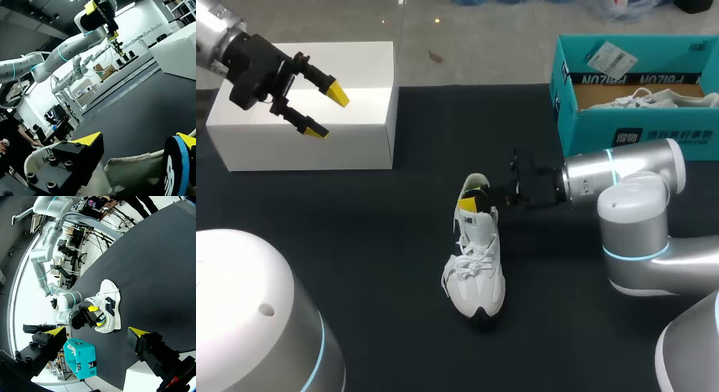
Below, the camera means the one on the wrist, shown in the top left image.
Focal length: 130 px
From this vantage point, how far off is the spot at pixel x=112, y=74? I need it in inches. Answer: ~173.0 inches.
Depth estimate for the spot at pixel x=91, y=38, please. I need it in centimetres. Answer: ~54.8 centimetres.
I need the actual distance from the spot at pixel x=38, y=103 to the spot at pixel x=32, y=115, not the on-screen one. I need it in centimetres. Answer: ~61.9 centimetres.
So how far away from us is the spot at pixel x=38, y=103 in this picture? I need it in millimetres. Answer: ~5581 millimetres.
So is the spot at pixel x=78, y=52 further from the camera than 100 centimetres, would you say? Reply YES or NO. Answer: NO.
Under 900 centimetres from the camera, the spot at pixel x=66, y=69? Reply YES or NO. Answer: YES.
